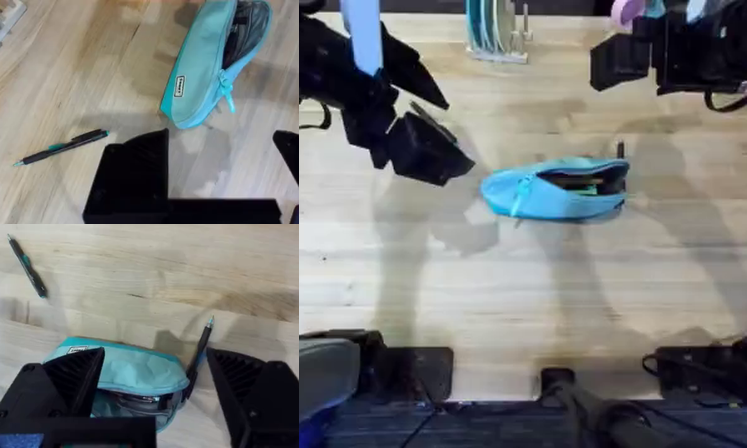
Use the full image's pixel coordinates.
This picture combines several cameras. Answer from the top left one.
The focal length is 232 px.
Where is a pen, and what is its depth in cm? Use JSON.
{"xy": [63, 148], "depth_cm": 35.6}
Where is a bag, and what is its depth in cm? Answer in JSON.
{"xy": [213, 61], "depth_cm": 32.1}
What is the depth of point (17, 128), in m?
0.358
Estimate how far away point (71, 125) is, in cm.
36.9
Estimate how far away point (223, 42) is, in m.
0.321
